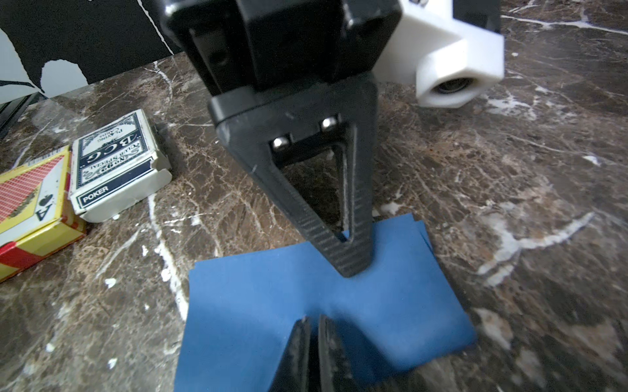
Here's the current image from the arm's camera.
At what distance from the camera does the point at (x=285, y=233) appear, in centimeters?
Maybe 13.5 cm.
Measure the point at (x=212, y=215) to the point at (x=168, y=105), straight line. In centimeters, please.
19.0 cm or so.
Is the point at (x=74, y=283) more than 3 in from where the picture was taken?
yes
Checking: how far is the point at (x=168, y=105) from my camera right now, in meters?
Depth: 0.263 m.
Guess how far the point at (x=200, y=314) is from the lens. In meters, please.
I'd say 0.111 m.
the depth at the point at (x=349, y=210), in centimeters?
9.8 cm.
